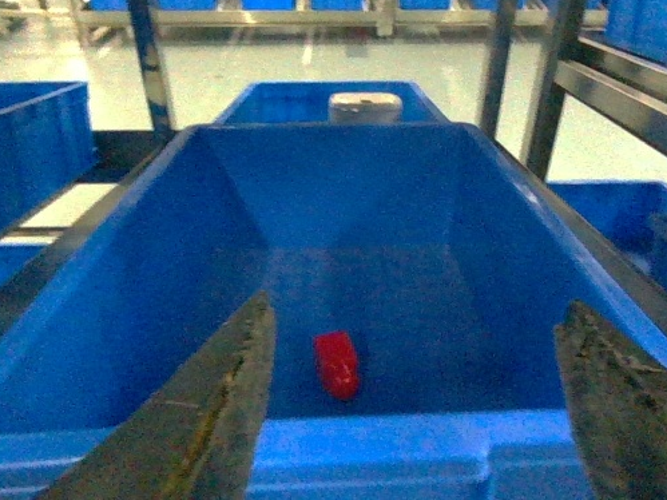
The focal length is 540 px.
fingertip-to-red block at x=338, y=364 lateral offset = 3.6 centimeters to the left
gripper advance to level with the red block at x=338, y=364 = 24.5 centimeters
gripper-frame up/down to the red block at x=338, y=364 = 29.1 centimeters down
